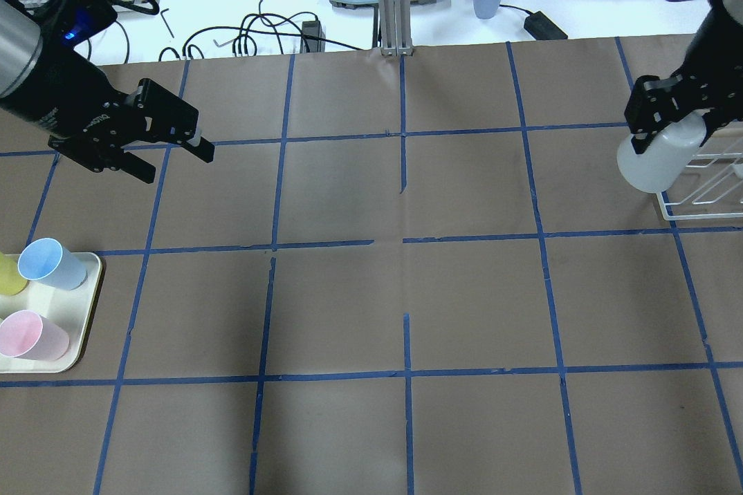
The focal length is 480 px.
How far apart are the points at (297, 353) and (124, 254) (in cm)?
39.3
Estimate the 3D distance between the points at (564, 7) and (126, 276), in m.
1.174
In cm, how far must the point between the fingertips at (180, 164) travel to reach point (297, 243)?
37.1
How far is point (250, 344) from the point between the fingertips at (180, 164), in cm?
37.9
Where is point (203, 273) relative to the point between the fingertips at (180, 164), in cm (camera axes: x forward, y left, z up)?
33.8, 10.9, -13.9
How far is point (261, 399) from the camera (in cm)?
77.9
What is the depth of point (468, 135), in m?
0.972
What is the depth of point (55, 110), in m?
0.408
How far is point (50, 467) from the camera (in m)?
0.757
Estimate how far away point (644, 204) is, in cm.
88.7
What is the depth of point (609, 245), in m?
0.861
